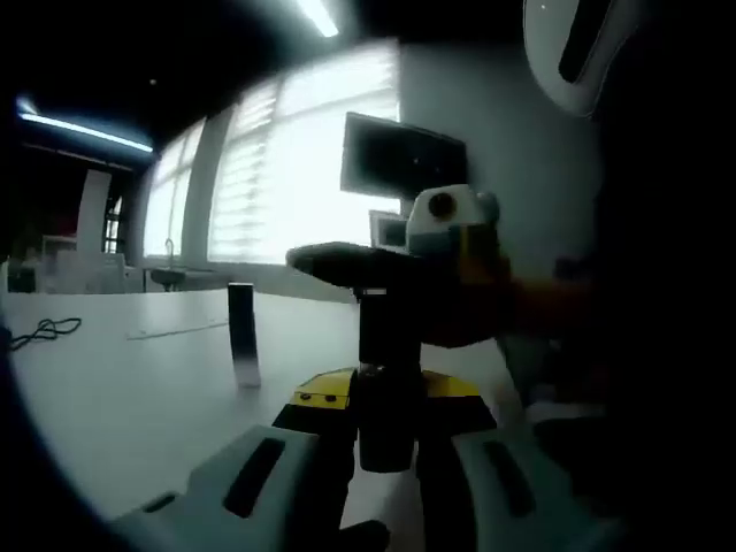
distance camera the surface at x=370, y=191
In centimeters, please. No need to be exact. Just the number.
92
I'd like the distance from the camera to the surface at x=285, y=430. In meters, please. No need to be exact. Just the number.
0.06
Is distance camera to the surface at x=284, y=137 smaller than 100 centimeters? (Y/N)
N
